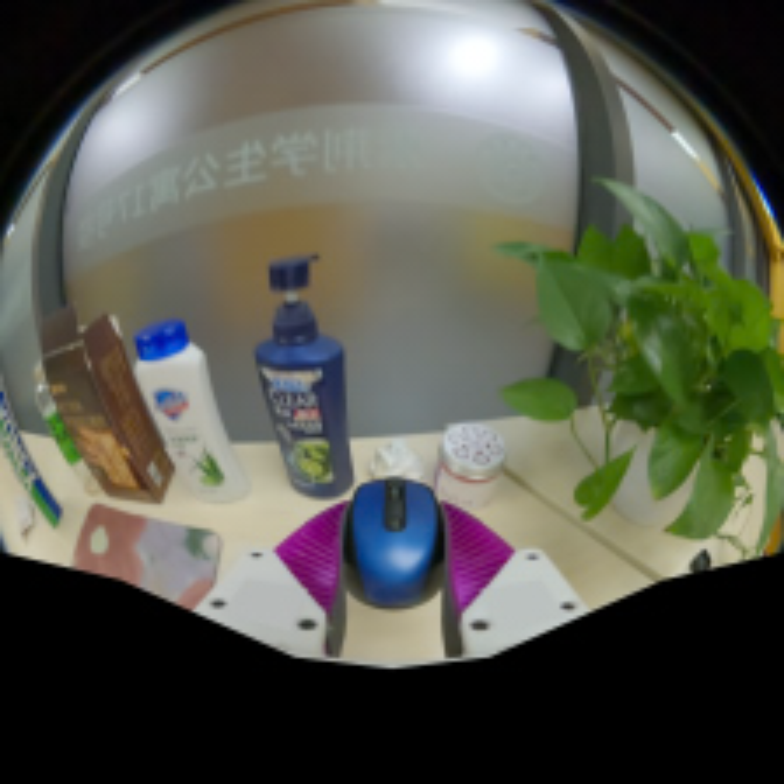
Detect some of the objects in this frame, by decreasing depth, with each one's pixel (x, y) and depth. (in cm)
- crumpled white tissue: [390, 460]; 32.3 cm
- small round jar: [470, 456]; 27.8 cm
- dark blue pump bottle: [302, 376]; 23.0 cm
- white bottle: [173, 379]; 20.9 cm

